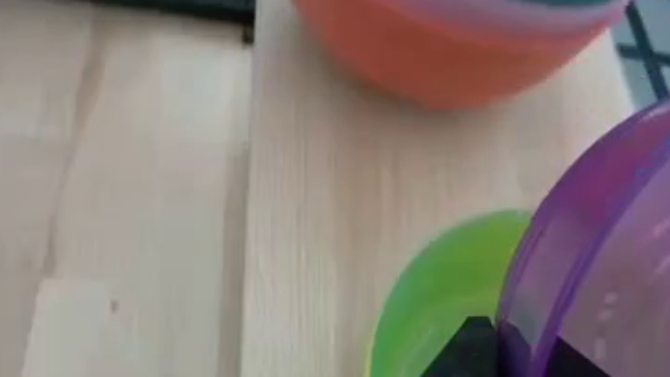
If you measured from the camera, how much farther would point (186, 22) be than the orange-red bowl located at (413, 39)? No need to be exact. 9 in.
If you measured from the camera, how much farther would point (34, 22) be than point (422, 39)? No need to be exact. 8 in.
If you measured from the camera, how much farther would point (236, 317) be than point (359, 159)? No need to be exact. 4 in.
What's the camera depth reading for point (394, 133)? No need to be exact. 10 in.
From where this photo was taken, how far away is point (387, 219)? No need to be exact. 9 in.
